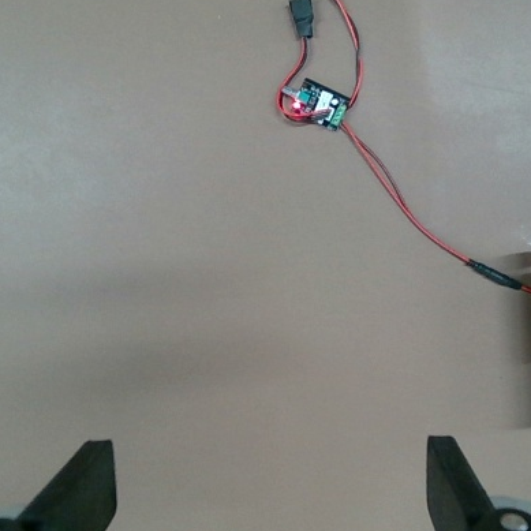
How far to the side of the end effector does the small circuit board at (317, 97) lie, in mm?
Right 19 mm.
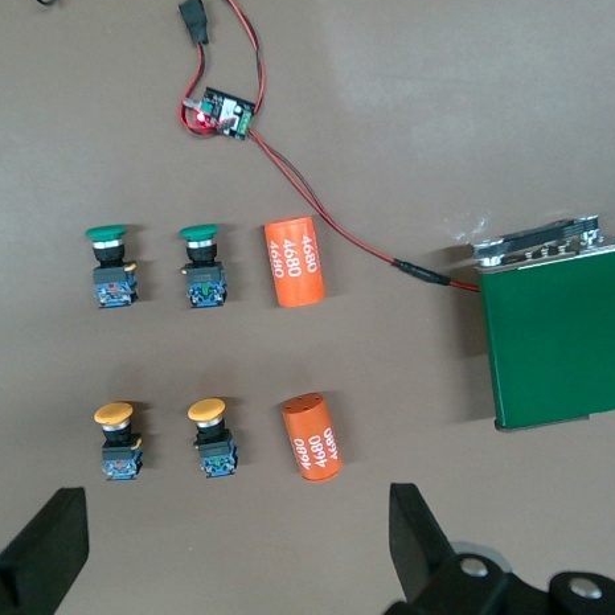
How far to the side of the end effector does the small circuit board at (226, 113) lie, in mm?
Left 34 mm.
